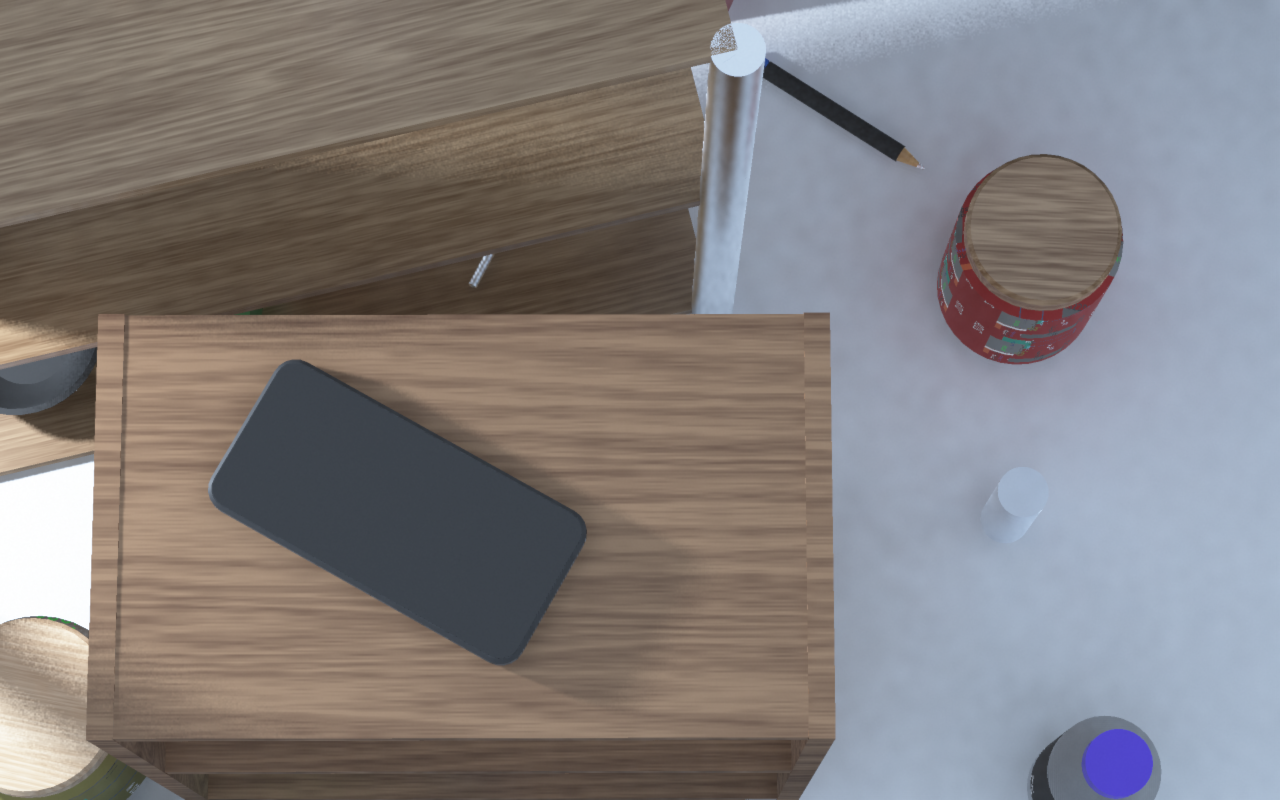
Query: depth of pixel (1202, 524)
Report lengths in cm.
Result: 167 cm
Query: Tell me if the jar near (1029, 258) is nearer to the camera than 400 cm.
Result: Yep
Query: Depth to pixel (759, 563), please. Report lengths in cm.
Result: 135 cm
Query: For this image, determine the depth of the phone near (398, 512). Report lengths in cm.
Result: 134 cm
